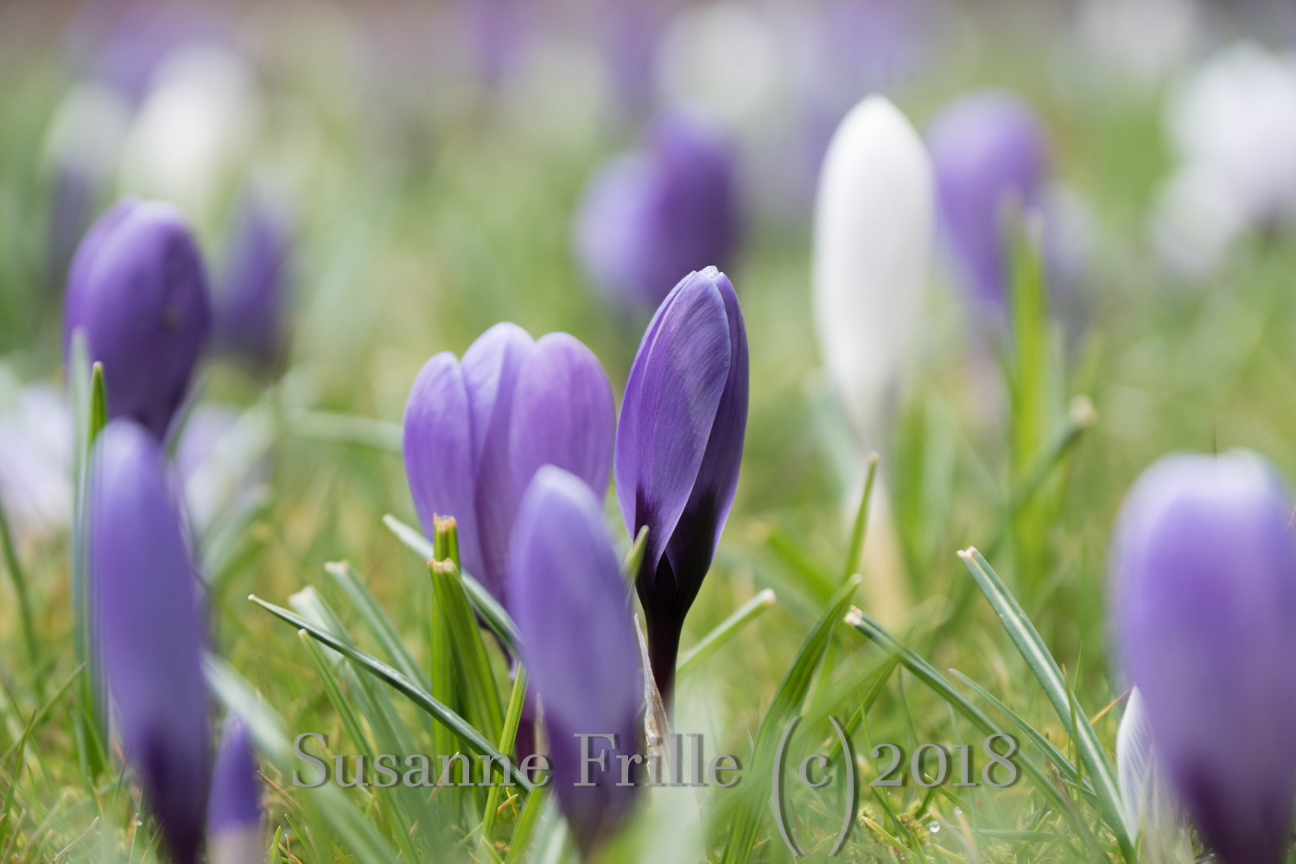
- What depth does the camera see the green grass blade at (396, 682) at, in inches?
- Approx. 8.4 inches.
